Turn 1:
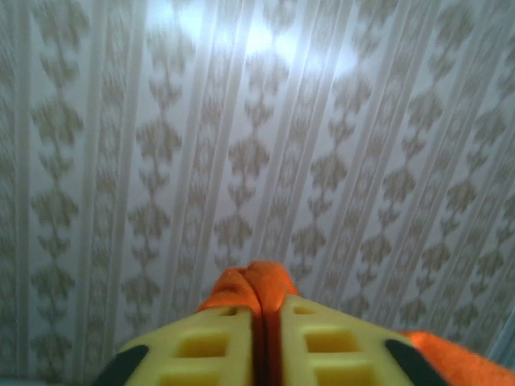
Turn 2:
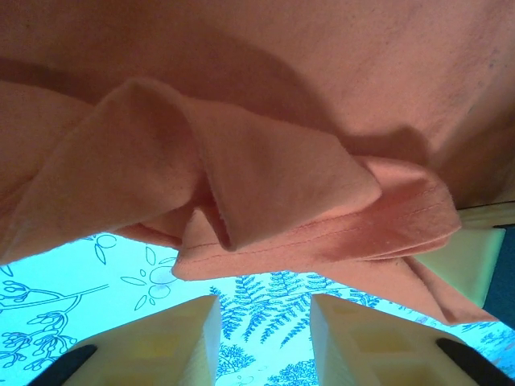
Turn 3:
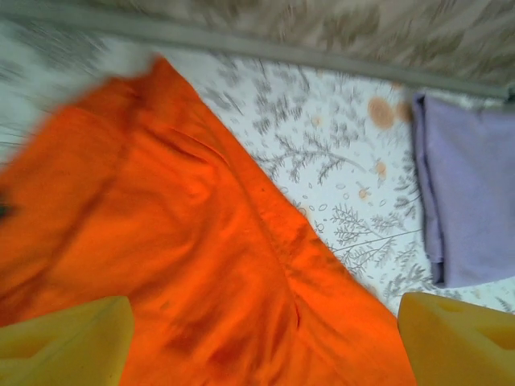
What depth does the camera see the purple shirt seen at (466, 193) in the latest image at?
14.5in.
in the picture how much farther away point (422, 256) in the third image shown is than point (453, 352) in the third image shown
10.9in.
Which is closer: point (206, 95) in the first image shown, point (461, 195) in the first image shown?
Point (206, 95) in the first image shown.
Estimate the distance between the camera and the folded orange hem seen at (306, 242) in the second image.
5.3in.
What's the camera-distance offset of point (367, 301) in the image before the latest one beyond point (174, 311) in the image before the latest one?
5.1in.
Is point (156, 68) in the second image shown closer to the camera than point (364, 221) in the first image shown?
Yes.
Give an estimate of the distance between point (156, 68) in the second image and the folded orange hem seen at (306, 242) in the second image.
3.4in.
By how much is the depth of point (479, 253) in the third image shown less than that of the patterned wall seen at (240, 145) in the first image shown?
5.3in.
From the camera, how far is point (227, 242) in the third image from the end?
21.7in.
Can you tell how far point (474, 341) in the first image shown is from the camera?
29.0in.
